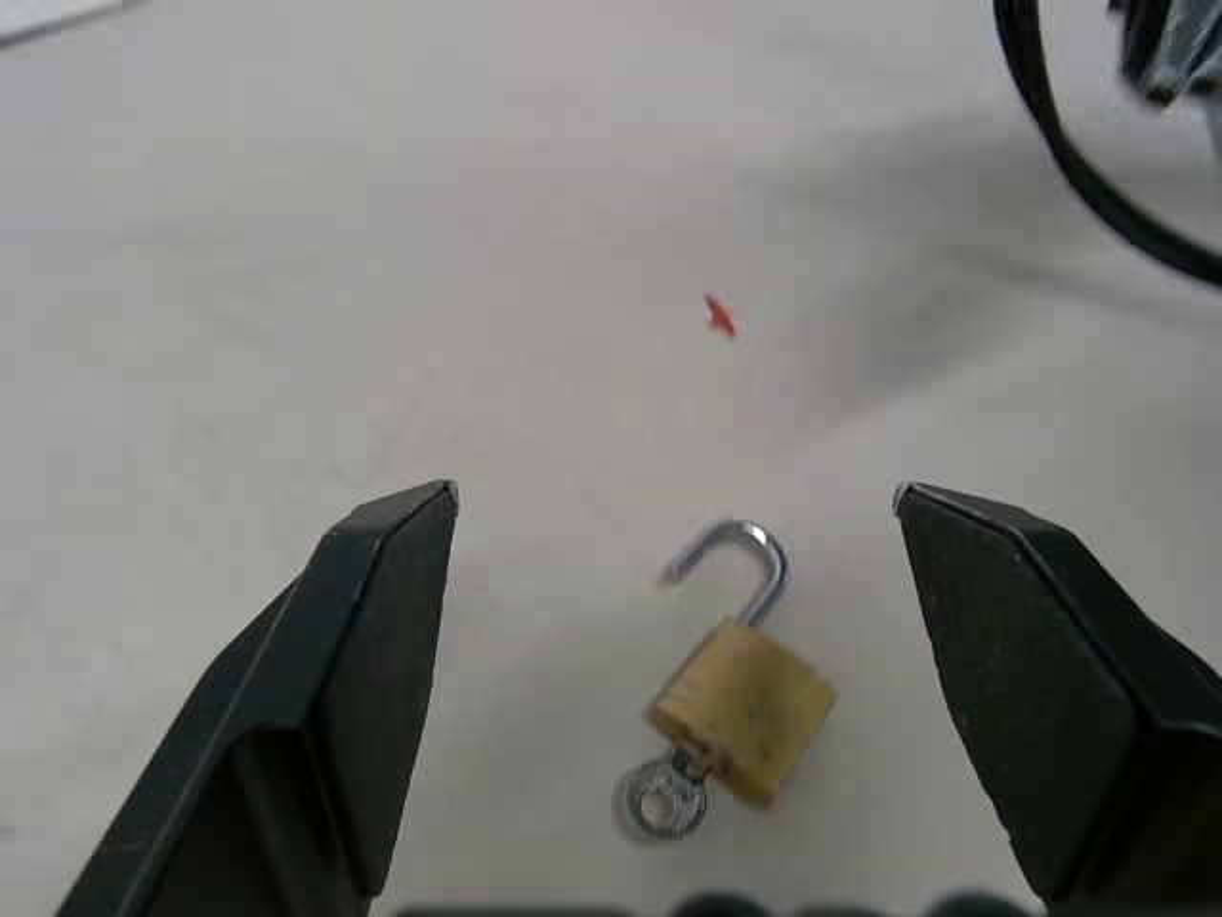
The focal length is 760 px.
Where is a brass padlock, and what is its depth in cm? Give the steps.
Pixel: (739, 711)
Endpoints: (677, 675), (832, 707)
Apparent size = √((832 − 677)² + (707 − 675)²) = 158 px
Real size ≈ 2.7 cm
Depth = focal length × real size / apparent size = 760 × 2.7 / 158 = 13.0 cm
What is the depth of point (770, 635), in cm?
13.3
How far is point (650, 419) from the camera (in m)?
0.161
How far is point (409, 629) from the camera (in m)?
0.081
